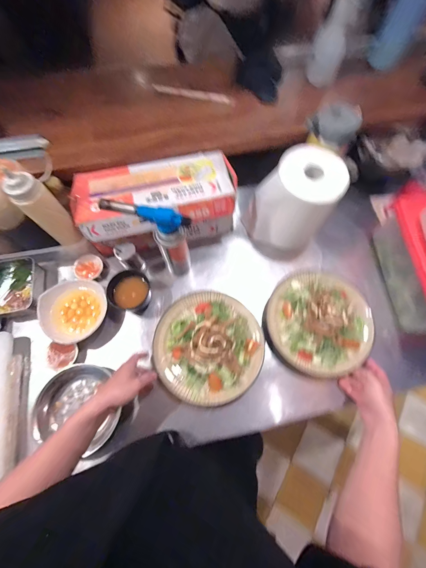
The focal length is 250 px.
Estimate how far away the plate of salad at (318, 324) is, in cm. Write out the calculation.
Edges: (262, 325), (374, 326)
Real size: about 25.7 cm
Size in the image = sqrt((374 - 262)^2 + (326 - 325)^2) = 112 px
Distance = focal length * real size / size in the image = 250 * 25.7 / 112 = 57.4 cm
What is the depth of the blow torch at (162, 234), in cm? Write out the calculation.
Edges: (102, 198), (186, 274)
Real size: about 25.1 cm
Size in the image = sqrt((186 - 102)^2 + (274 - 198)^2) = 113 px
Distance = focal length * real size / size in the image = 250 * 25.1 / 113 = 55.5 cm
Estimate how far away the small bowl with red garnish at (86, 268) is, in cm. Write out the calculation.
Edges: (73, 267), (103, 267)
Real size: about 7.8 cm
Size in the image = 103 - 73 = 30 px
Distance = focal length * real size / size in the image = 250 * 7.8 / 30 = 65.0 cm
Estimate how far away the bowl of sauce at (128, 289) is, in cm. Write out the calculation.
Edges: (133, 269), (134, 314)
Real size: about 10.6 cm
Size in the image = sqrt((134 - 133)^2 + (314 - 269)^2) = 45 px
Distance = focal length * real size / size in the image = 250 * 10.6 / 45 = 58.9 cm
